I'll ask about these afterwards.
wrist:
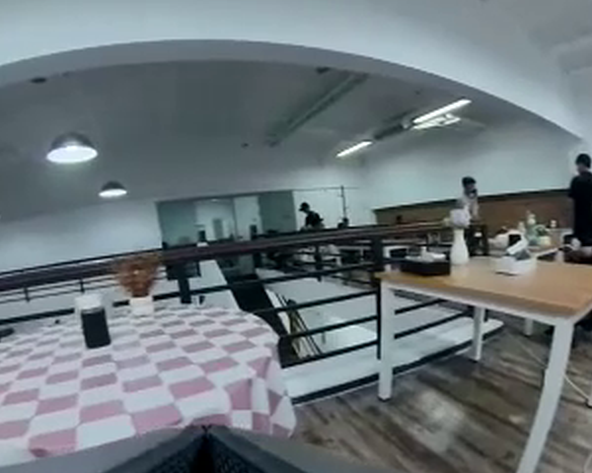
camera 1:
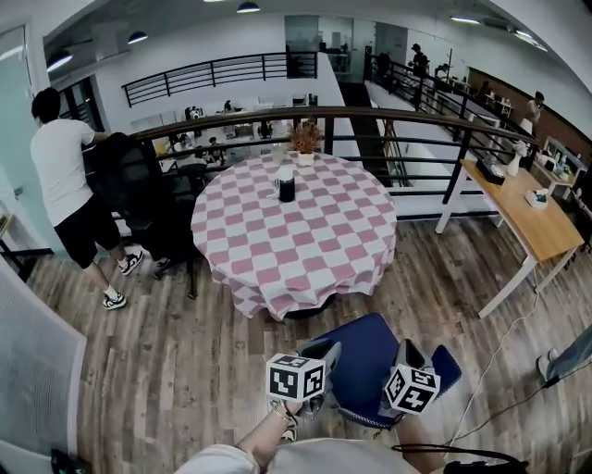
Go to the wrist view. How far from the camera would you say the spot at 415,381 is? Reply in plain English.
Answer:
The camera is separated from the spot at 415,381 by 1.8 m.
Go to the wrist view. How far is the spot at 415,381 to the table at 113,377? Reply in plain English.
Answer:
A straight line from the spot at 415,381 to the table at 113,377 would be 1.9 m long.
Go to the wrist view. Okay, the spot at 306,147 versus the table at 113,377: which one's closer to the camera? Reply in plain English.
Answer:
In the depth comparison of the spot at 306,147 and the table at 113,377, the closer one is the table at 113,377.
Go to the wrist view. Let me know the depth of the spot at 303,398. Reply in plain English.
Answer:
The range from the camera to the spot at 303,398 is 1.6 m.
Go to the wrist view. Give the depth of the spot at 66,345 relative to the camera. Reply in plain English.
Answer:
The spot at 66,345 appears at a camera distance of 0.7 m.
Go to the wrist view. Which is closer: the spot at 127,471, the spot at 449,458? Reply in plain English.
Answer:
Between the spot at 449,458 and the spot at 127,471, the nearer to the camera turns out to be the spot at 127,471.
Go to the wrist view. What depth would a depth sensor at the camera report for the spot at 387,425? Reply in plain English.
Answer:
By my estimate, the spot at 387,425 is 1.4 m from the camera.
